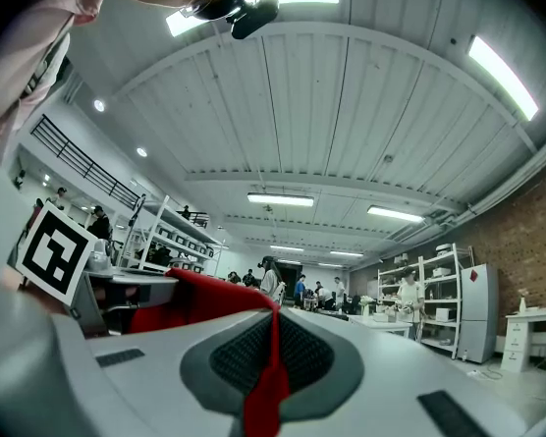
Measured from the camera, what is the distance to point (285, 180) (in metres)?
2.457

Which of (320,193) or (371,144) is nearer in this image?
(371,144)

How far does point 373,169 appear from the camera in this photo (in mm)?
2028

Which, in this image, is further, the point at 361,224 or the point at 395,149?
the point at 361,224

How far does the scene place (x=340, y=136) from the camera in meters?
1.731

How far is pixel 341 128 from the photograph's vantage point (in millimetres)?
1623

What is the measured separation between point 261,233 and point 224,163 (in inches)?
117.86

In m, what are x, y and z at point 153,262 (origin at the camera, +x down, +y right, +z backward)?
(0.867, -2.499, -2.534)

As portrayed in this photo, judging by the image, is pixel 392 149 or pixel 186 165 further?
pixel 186 165

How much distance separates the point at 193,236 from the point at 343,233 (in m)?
3.841

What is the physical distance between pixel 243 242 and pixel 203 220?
2723mm

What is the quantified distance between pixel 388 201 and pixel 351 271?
12.231 feet

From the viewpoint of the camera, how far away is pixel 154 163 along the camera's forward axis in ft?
8.652

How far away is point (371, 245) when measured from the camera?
4.292 meters

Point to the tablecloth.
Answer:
(270, 387)

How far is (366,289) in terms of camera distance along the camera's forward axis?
4.338m

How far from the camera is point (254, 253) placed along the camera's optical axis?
544.1 cm

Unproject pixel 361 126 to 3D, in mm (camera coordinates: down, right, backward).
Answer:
(-1142, 1061, -1516)
